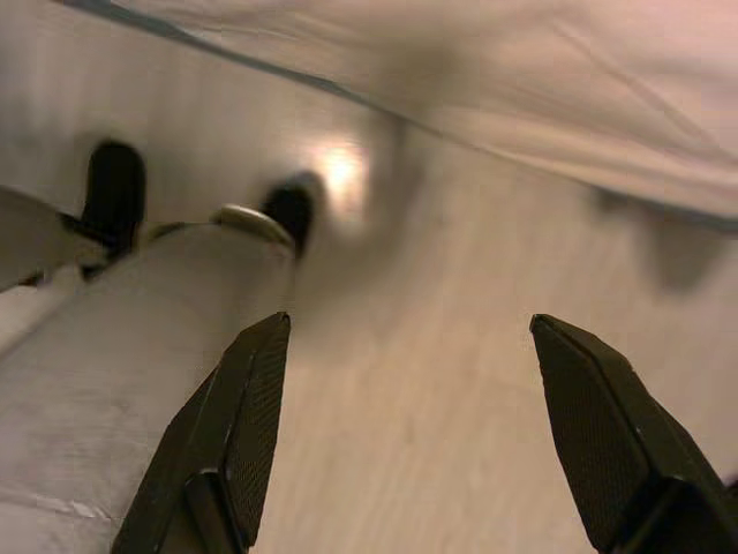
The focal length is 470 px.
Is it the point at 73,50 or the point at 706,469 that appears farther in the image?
the point at 73,50

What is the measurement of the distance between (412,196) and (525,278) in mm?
184

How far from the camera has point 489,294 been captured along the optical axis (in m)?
0.621

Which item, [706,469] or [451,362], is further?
[451,362]

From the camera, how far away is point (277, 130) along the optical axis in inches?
21.88

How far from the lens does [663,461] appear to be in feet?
0.223

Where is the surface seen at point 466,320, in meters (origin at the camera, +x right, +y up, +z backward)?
(0.131, -0.066, -0.631)

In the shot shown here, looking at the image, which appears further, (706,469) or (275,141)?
(275,141)

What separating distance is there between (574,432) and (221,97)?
55.3cm

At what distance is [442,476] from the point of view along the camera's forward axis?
69.4 centimetres

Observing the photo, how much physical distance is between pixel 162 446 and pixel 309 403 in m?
0.619

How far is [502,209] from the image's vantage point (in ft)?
1.944

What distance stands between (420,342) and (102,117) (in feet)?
1.588

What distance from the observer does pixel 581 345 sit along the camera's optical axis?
0.300ft

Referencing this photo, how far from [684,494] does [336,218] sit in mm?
535

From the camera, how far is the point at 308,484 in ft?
2.291

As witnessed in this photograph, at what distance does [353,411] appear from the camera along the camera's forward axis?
671 millimetres

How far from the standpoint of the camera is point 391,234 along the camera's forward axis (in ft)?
1.959

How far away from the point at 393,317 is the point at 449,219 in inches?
5.91

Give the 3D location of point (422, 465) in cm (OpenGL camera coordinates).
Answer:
(7.9, -28.7, -69.1)

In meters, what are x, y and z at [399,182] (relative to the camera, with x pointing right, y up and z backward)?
(0.037, 0.110, -0.580)
